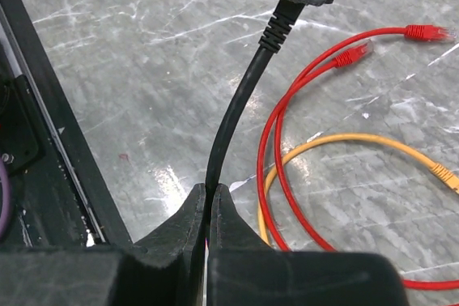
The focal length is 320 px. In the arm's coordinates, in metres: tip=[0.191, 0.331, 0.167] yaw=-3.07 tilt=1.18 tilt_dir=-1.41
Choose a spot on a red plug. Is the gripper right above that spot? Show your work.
Red plug: pixel (416, 32)
Going straight down, the gripper lands at: (253, 220)
Gap right in the picture ≈ 0.161 m
Gap up in the picture ≈ 0.170 m
Picture right, in the arm's axes = (cos(yaw), sin(yaw)) = (cos(-3.07), sin(-3.07)) = (-0.997, -0.072)
Picture up, in the arm's axes = (-sin(yaw), cos(yaw)) = (0.072, -0.997)
Move = gap right * picture right + gap up * picture up = 0.161 * (-0.997, -0.072) + 0.170 * (0.072, -0.997) = (-0.148, -0.181) m
Goal = tip + move = (0.191, 0.331) + (-0.148, -0.181) = (0.043, 0.150) m
Length of the move = sqrt((-0.148)^2 + (-0.181)^2) = 0.234 m
Lined up (within 0.02 m)? 0.234 >= 0.02, so no
